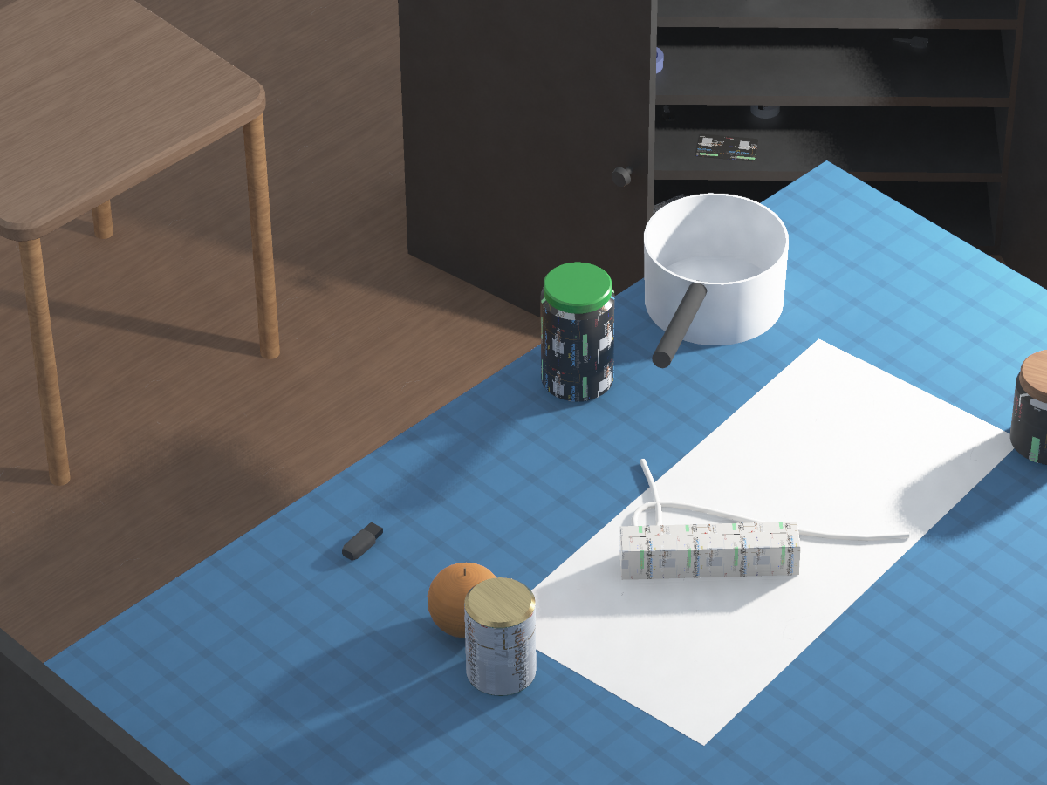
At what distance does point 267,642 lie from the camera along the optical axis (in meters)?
3.812

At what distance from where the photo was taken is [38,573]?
4753 millimetres

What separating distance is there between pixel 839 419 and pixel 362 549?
58.2cm

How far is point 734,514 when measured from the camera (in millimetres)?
3945

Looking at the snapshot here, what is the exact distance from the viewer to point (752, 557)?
3.862m

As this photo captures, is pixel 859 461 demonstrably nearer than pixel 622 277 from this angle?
Yes

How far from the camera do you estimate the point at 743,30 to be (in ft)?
16.972

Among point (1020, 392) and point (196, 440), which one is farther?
point (196, 440)

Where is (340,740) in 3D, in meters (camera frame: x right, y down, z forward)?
(-0.190, 0.362, 3.705)

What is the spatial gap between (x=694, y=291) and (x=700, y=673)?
1.717 feet

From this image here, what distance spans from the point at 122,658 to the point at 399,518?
0.360m

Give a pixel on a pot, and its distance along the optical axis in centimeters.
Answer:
[713,271], 426.6 centimeters

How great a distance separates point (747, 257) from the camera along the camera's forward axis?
4276mm

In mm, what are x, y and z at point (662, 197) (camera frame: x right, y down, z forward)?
(208, -292, 5319)

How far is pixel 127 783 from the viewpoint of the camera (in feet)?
11.106

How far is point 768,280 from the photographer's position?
13.558ft

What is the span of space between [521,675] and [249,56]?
6.917 ft
